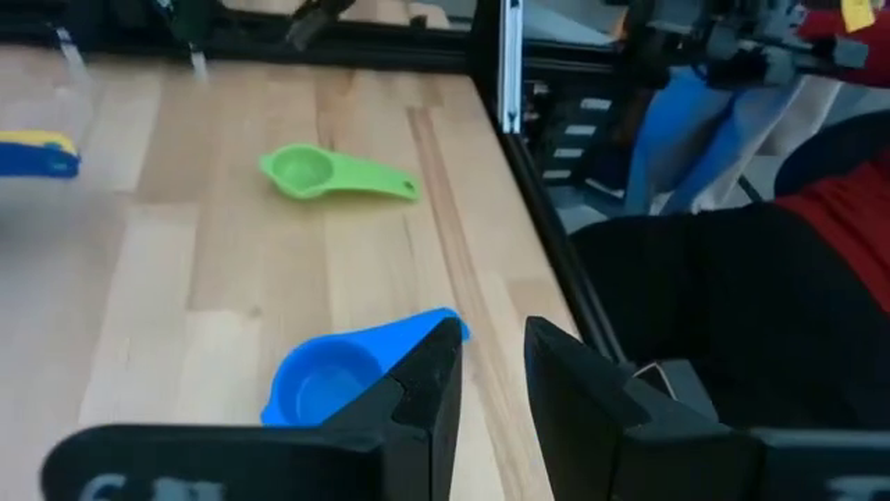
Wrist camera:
Question: To crop this photo so the blue cup seen at <334, 383> stays in but the black frame rail seen at <559, 273> is cut off, which side should I trim from, left or right?
[A] left
[B] right
Answer: [B] right

Question: In a left-right flipped copy of this picture, which side would the blue cup seen at <334, 383> be on relative to the black frame rail seen at <559, 273>, left or right?
[A] left
[B] right
Answer: [B] right

